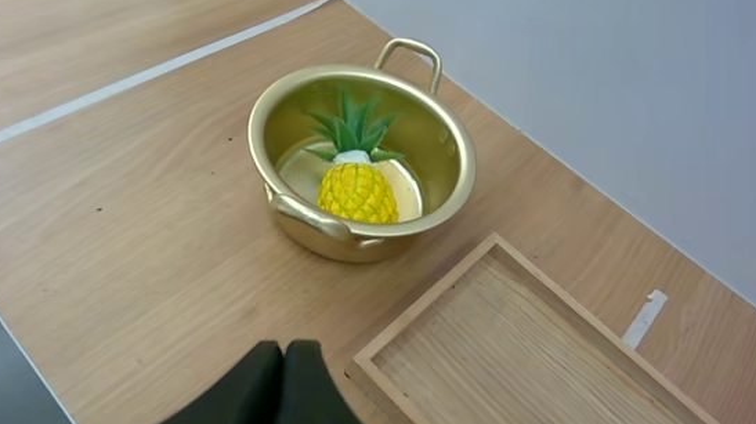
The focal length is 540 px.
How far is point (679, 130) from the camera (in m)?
0.43
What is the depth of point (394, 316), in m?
0.39
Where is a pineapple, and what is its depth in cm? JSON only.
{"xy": [354, 189], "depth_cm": 37.5}
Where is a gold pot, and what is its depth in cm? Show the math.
Position in the image: (434, 178)
Endpoints: (331, 66), (398, 251)
Span in pixels = √((398 − 331)² + (251 − 66)²) = 197 px
Physical span ≈ 15.7 cm
Depth = focal length × physical span / span in pixels = 540 × 15.7 / 197 = 43.0 cm
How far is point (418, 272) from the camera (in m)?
0.41
